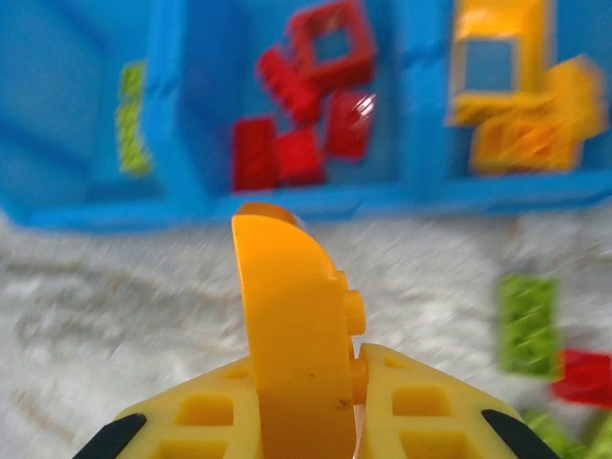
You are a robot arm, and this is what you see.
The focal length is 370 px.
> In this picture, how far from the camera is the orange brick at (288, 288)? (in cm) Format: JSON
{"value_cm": 6.9}
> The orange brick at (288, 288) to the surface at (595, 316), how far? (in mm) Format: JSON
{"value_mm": 275}
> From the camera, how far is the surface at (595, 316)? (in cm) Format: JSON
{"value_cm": 25.2}
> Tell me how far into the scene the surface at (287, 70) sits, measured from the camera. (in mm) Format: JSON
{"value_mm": 299}
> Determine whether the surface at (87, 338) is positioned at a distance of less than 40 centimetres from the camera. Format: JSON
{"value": true}
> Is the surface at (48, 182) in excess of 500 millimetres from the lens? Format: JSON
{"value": false}
